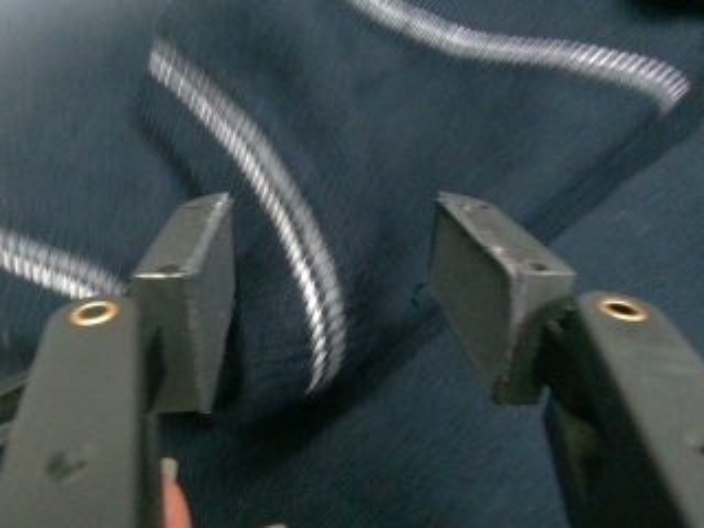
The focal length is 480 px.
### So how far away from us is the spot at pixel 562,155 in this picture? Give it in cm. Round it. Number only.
19

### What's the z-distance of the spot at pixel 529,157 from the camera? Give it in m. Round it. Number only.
0.18

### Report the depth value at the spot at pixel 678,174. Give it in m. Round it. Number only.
0.20

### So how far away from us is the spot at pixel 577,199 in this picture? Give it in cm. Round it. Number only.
19

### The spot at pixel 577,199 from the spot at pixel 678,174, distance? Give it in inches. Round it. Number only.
2

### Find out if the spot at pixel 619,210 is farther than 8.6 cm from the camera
Yes.

